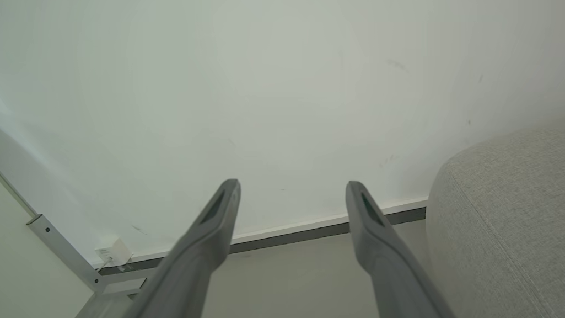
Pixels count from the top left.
In this image, which is closer: the surface at x=272, y=258 or the surface at x=342, y=114? Return JSON.
Answer:
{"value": "surface at x=342, y=114"}
How much distance separates the camera from the surface at x=271, y=104 (mm)? Return JSON.
Answer:
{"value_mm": 638}
The surface at x=290, y=191 and the surface at x=430, y=59: which one is nearer to the camera? Return JSON.
Answer:
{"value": "surface at x=430, y=59"}
How far does the camera sit from the surface at x=165, y=197 (mm)? Return JSON.
Answer:
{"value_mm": 832}
Distance from camera to the surface at x=272, y=300: does it exceed 1300 mm? Return JSON.
Answer:
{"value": false}
Measure the straight-line distance from the surface at x=290, y=191 to the surface at x=342, y=114. Answer in mm. Return JSON.
Answer:
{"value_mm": 257}
Measure how far the surface at x=271, y=104 and the surface at x=272, y=258 are from each other. Answer in mm. Return JSON.
Answer:
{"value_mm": 466}
